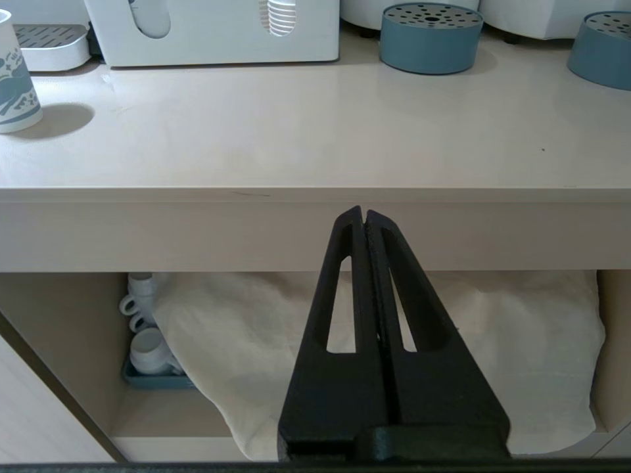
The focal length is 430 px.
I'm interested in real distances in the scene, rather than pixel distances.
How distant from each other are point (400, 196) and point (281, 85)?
21.9 cm

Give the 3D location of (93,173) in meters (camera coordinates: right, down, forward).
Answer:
(-0.180, -0.051, 0.352)

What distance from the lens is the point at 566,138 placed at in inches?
15.19

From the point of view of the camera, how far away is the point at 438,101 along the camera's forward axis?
0.443 m

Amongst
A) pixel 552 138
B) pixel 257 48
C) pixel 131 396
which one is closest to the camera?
pixel 552 138

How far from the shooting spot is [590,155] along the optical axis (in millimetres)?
363

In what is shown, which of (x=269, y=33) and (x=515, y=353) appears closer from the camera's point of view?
(x=269, y=33)

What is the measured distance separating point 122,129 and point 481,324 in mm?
521

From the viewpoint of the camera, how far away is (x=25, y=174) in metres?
0.353

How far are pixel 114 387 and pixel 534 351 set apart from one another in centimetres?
66.7

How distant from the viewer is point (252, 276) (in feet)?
2.157

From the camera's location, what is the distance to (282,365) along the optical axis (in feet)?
2.172

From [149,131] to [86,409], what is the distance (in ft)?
1.451

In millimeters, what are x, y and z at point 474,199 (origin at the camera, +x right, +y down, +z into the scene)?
(128, -30, 338)

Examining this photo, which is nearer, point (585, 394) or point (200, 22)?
point (200, 22)

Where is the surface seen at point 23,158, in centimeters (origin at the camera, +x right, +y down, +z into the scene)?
(-24.9, -6.7, 37.0)

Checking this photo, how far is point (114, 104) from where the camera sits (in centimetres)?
44.4

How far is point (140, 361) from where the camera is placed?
2.313 ft

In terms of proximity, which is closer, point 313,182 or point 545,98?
point 313,182

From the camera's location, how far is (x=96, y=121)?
41.8 centimetres

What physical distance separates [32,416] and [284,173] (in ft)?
1.732

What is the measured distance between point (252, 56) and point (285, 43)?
4.2 cm

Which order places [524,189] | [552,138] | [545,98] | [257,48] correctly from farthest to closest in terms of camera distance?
[257,48] > [545,98] > [552,138] > [524,189]
